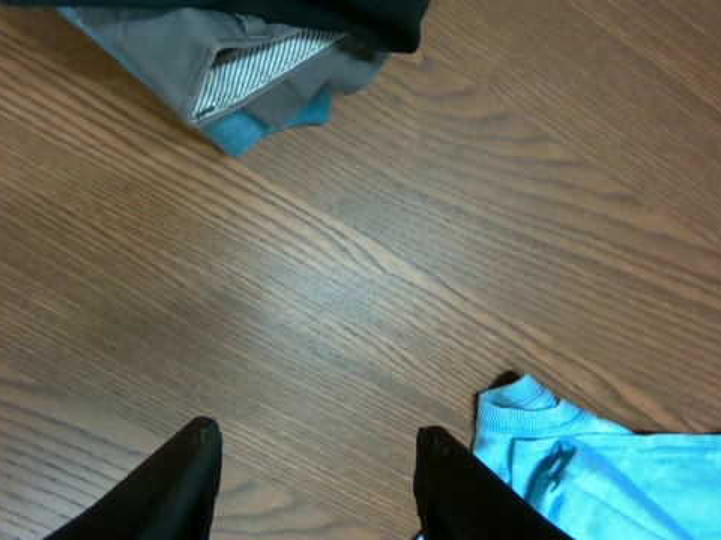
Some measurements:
By how much does the camera's distance to pixel 678,398 exceed its distance to pixel 123,155, in centimeters?
10.1 cm, approximately.

By how much does the camera's distance to pixel 661,422 exceed its distance to pixel 174,173, in centimeters?
9.0 cm, approximately.

Depth estimate for pixel 479,365, please. Answer in centimeters.
Roughly 32.4 cm from the viewpoint.

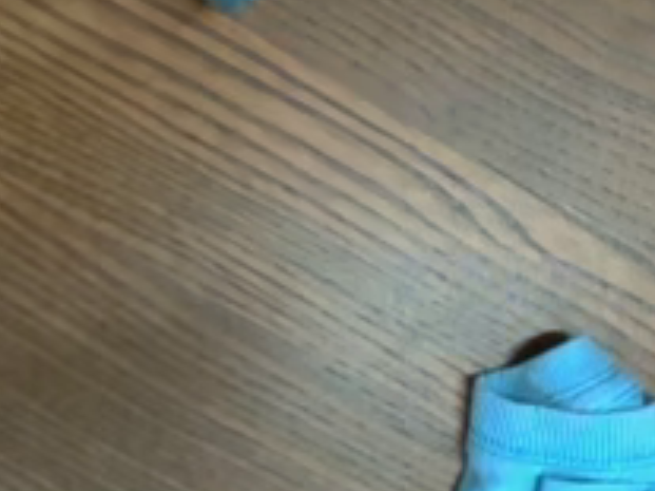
Depth estimate for pixel 444,52, please. Answer in centimeters.
Roughly 29.7 cm from the viewpoint.

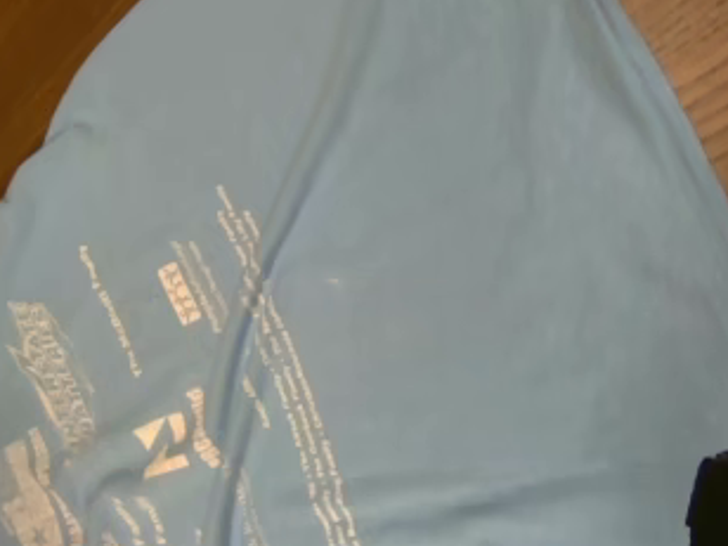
Depth estimate for pixel 48,190, please. Answer in centimeters.
Roughly 53.0 cm from the viewpoint.

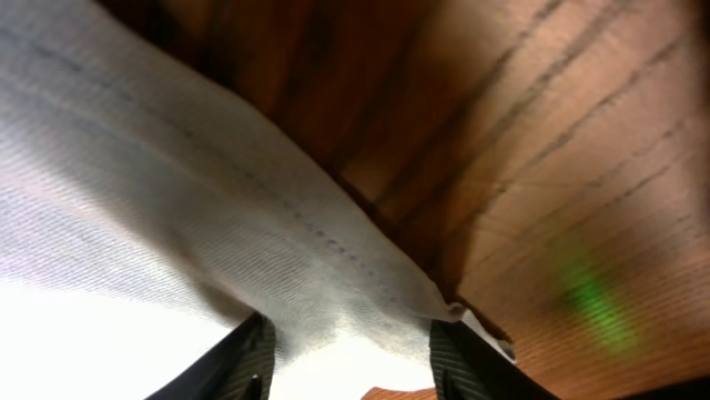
Depth estimate for pixel 497,239, please. Answer in centimeters.
Roughly 7.5 cm from the viewpoint.

